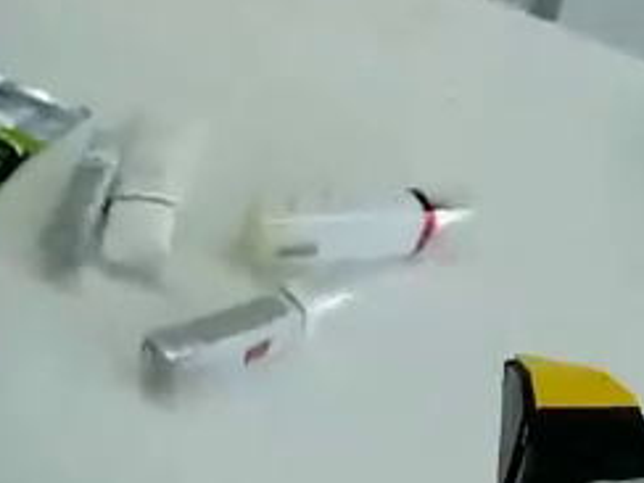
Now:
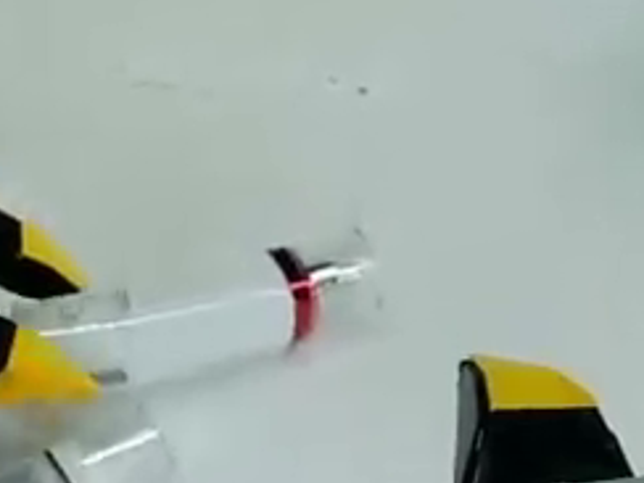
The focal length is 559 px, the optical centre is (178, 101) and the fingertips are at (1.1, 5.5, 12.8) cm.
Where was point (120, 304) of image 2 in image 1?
[288, 207]
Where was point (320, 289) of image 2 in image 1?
[438, 221]
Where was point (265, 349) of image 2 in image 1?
[395, 254]
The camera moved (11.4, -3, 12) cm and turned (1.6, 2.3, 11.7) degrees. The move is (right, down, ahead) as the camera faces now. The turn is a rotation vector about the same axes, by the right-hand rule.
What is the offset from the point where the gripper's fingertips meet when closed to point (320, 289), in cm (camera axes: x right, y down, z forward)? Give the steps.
Match in image 1: (438, 221)
Lens distortion: too large to triangulate
Depth ≈ 23.5 cm
Right of the camera ≈ 6.4 cm
Down from the camera ≈ 8.4 cm
From the fingertips = (right, down, depth) − fingertips = (6.4, 8.4, 23.5) − (1.1, 5.5, 12.8) = (5.3, 2.9, 10.7) cm
Between the fingers? no
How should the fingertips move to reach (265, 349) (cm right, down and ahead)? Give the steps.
Match in image 1: (395, 254)
Lens distortion: too large to triangulate
Depth ≈ 23.5 cm
Right of the camera ≈ 3.9 cm
Down from the camera ≈ 11.3 cm
From the fingertips = (right, down, depth) − fingertips = (3.9, 11.3, 23.5) − (1.1, 5.5, 12.8) = (2.8, 5.8, 10.7) cm
Between the fingers? no
